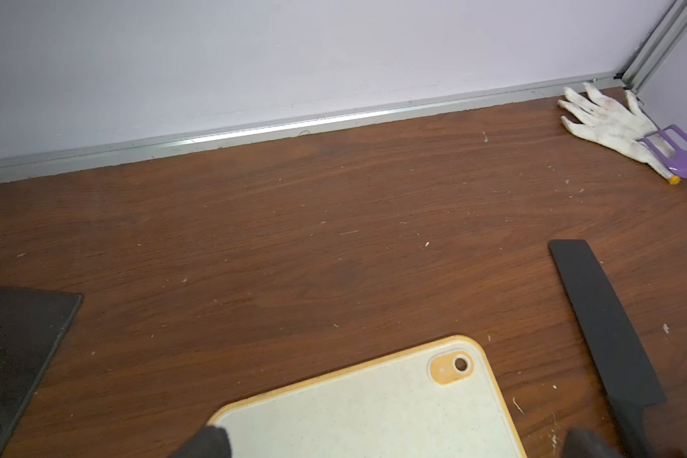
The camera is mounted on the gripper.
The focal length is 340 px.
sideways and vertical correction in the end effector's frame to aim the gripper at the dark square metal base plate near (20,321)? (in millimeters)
340 millimeters left; 116 millimeters down.
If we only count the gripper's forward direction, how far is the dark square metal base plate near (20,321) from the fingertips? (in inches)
7 inches.
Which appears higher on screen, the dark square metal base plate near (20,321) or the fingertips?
The dark square metal base plate near (20,321).
